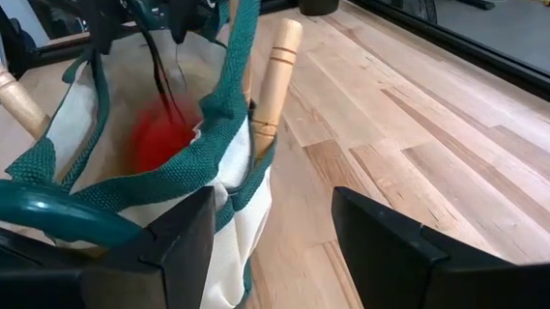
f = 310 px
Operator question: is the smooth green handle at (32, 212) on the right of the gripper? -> no
